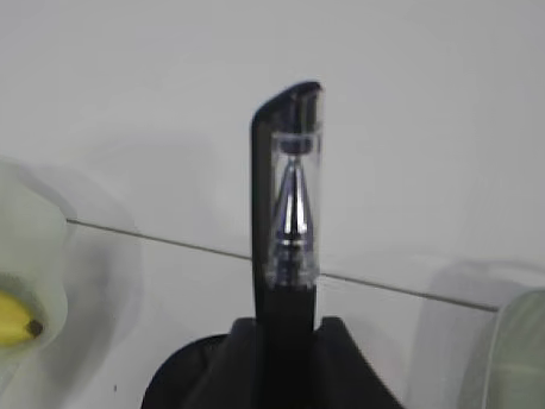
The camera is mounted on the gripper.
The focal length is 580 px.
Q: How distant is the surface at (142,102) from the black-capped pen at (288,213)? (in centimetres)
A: 45.6
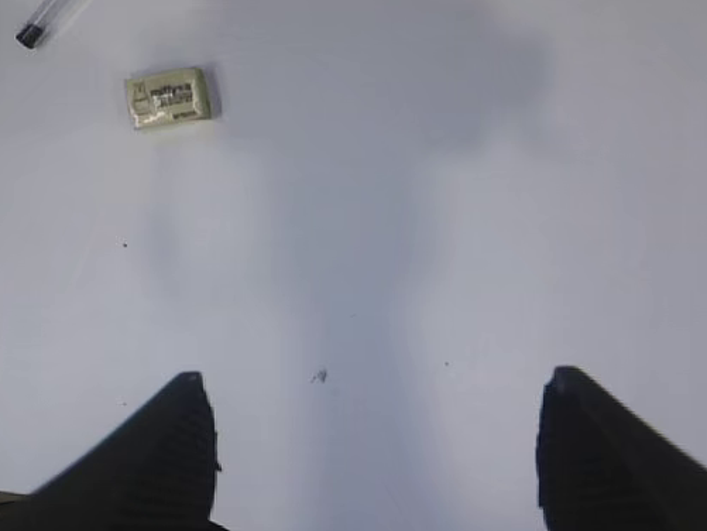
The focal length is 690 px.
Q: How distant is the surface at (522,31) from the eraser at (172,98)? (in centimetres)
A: 15.0
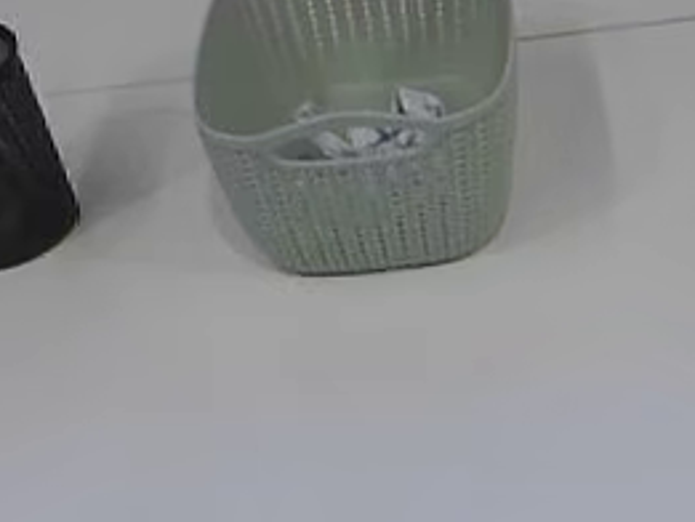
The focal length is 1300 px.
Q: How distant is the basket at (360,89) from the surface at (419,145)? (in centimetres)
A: 20.6
